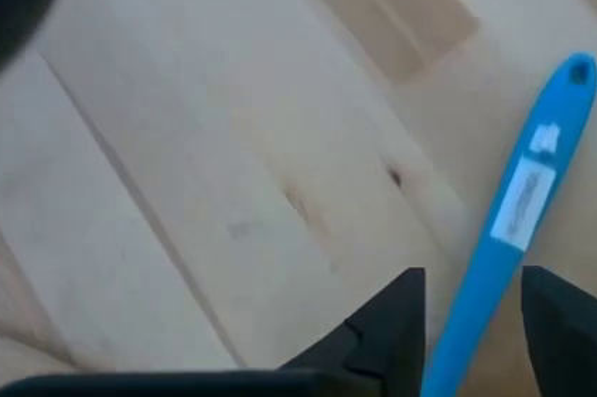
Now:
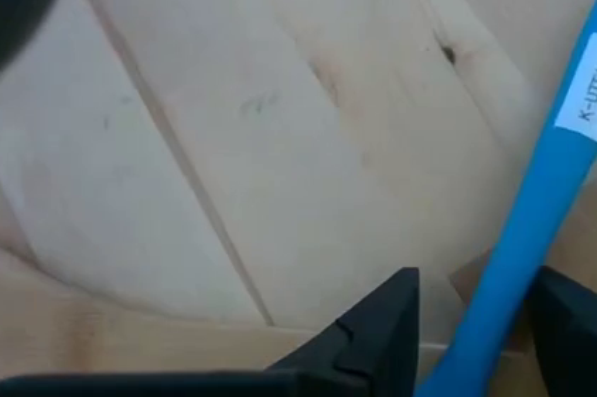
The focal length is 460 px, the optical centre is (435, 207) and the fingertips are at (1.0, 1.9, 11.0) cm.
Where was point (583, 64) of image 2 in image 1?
[512, 186]
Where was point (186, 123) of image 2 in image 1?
[184, 241]
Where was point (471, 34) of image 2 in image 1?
[414, 161]
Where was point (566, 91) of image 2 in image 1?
[498, 209]
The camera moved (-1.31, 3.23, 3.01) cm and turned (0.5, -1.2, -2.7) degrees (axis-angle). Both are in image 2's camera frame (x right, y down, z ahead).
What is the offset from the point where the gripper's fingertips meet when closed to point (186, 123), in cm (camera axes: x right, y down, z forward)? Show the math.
Same point in image 1: (184, 241)
Lens distortion: small
Corrected for the turn = (184, 241) rotated by (-0.5, 1.2, 2.7) degrees = (195, 233)
Parallax in y = 233 - 123 = 110 px
Pixels from centre = 233 - 207 = 26 px
Depth = (focal length · move down - pixels from centre · move ahead) / parallax = (460 · 3.23 - 26 · 3.01) / 110 = (1485.8 - 78.26) / 110 = 1407.54 / 110 = 12.8 cm
Right of the camera = (x - centre x) · depth / focal length = (186 - 435) · 12.8 / 460 = -6.9 cm
Down from the camera = (y - centre y) · depth / focal length = (123 - 207) · 12.8 / 460 = -2.3 cm
Offset = (right, down, depth) - fingertips = (-6.9, -2.3, 12.8) - (1.0, 1.9, 11.0) = (-7.9, -4.2, 1.8) cm
Would closing now pinch that exact spot? no
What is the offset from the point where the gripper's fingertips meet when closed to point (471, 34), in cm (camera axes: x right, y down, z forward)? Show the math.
Same point in image 1: (414, 161)
Lens distortion: small
Corrected for the turn = (414, 161) rotated by (-0.5, 1.2, 2.7) degrees = (426, 164)
Parallax in y = 164 - 34 = 130 px
Pixels from centre = 164 - 207 = -43 px
Depth = (focal length · move down - pixels from centre · move ahead) / parallax = (460 · 3.23 - (-43) · 3.01) / 130 = (1485.8 - (-129.43)) / 130 = 1615.23 / 130 = 12.4 cm
Right of the camera = (x - centre x) · depth / focal length = (471 - 435) · 12.4 / 460 = 1.0 cm
Down from the camera = (y - centre y) · depth / focal length = (34 - 207) · 12.4 / 460 = -4.7 cm
Offset = (right, down, depth) - fingertips = (1.0, -4.7, 12.4) - (1.0, 1.9, 11.0) = (0.0, -6.6, 1.4) cm
Would closing now pinch that exact spot? no
